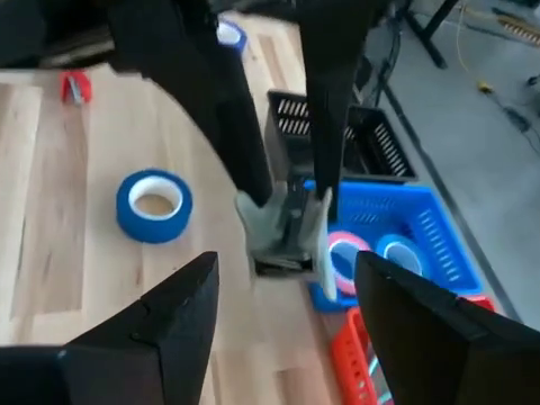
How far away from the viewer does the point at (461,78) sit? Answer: Approximately 2863 mm
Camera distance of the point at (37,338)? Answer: Approximately 236 mm
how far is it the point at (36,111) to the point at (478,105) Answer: Approximately 2990 mm
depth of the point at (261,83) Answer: Approximately 482 mm
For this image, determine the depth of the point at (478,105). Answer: Approximately 2686 mm
